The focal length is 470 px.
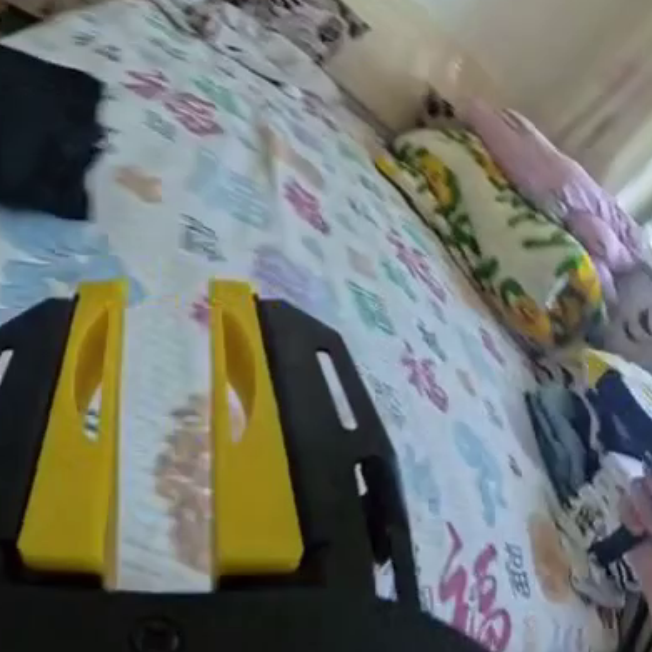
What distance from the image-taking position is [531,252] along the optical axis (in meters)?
1.488

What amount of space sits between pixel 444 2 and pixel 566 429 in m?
2.024

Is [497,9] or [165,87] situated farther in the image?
[497,9]

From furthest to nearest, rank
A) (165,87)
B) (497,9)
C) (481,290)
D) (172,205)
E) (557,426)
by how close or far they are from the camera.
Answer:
1. (497,9)
2. (481,290)
3. (557,426)
4. (165,87)
5. (172,205)

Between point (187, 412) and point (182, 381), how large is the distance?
0.109 feet

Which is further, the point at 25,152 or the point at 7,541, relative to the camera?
the point at 25,152

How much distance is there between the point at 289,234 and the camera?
2.504ft

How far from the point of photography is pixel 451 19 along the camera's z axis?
2098mm

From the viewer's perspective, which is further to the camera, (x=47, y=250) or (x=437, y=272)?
(x=437, y=272)

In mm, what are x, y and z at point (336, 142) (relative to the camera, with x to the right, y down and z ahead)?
(54, -579, 1457)

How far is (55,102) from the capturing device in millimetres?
393

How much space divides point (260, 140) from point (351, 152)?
618 millimetres

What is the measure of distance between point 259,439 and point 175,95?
0.903m

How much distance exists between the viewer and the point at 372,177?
148.0 centimetres

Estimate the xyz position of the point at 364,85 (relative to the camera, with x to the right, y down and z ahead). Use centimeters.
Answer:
(24.3, -113.7, 212.9)

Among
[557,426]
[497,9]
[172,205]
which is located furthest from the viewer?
[497,9]

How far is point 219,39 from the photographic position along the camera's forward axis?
1.305 m

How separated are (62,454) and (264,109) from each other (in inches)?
49.28

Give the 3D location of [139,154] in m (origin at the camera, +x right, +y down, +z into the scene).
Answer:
(-0.252, -0.241, 0.586)

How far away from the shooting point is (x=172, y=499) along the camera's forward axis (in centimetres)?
33.4

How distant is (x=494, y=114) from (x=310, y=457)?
7.136ft

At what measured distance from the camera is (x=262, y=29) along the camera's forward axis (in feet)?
5.064

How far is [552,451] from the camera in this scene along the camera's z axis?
3.670 feet
